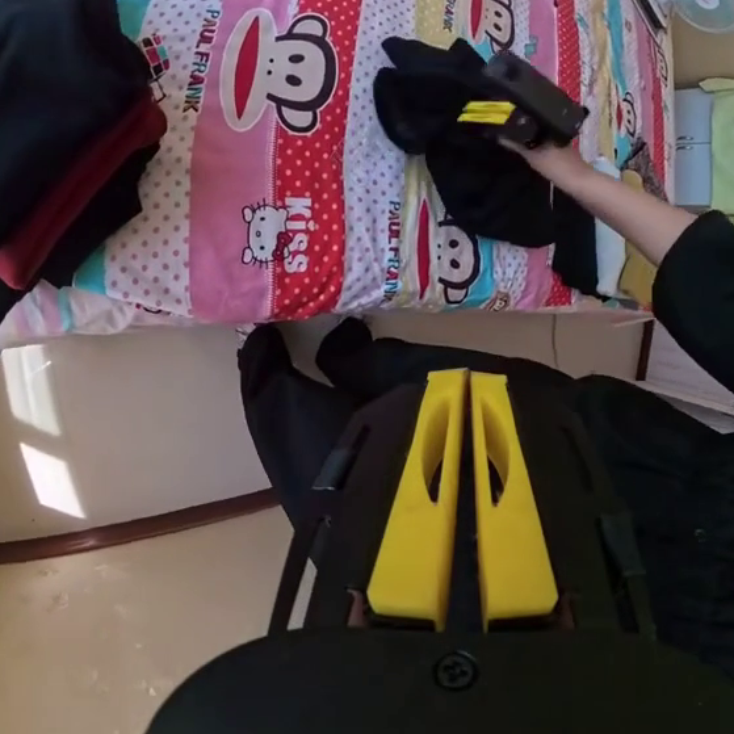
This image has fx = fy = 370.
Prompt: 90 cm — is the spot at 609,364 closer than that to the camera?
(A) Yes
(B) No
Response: (B)

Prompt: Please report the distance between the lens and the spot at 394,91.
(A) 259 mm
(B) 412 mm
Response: (B)

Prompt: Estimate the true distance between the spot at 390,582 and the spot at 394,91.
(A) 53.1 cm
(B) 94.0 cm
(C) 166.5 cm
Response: (A)

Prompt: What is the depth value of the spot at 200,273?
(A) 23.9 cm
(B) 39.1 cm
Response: (B)

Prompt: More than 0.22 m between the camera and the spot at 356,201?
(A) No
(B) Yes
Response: (B)

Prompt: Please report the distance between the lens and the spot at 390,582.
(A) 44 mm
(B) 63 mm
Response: (B)

